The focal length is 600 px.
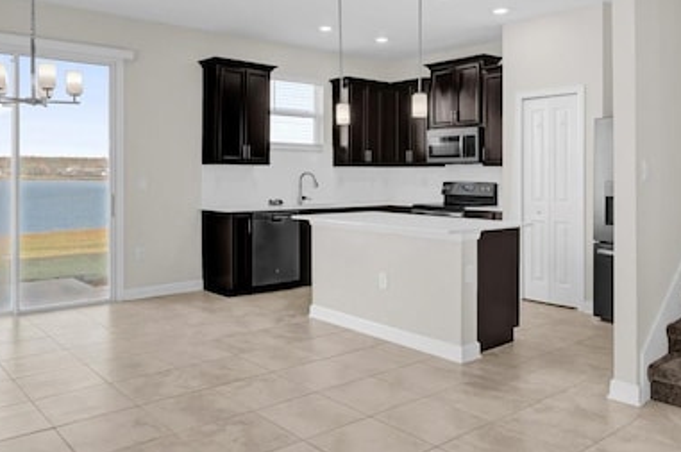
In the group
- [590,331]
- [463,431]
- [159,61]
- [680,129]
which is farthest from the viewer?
[159,61]

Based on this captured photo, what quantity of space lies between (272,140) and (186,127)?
123 centimetres

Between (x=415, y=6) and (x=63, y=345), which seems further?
(x=415, y=6)

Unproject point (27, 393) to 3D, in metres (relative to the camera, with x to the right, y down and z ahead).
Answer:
(-1.84, 0.98, 3.58)

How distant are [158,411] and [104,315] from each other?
2466 millimetres

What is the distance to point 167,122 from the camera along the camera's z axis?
20.7ft

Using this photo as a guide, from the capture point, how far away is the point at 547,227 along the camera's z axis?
6.21 metres

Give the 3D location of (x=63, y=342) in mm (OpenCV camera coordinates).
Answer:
(-2130, 883, 4650)

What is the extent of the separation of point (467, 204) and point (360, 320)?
2911 millimetres

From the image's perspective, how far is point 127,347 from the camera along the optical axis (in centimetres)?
451

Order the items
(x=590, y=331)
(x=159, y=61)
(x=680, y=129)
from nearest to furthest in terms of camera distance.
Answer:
(x=680, y=129), (x=590, y=331), (x=159, y=61)

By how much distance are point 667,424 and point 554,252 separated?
2989mm

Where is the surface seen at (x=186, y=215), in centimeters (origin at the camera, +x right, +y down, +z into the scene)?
(-168, -13, 654)

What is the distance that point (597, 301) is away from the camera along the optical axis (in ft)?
18.1

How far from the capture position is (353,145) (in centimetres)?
779

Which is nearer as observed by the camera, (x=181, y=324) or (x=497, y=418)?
(x=497, y=418)

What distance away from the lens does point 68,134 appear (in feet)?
18.8

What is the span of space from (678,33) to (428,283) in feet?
7.55

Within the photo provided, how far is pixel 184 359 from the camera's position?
13.9 feet

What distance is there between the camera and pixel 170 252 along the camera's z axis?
6435 millimetres

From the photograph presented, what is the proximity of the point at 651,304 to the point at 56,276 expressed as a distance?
5.04 m

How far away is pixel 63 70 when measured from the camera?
5687mm
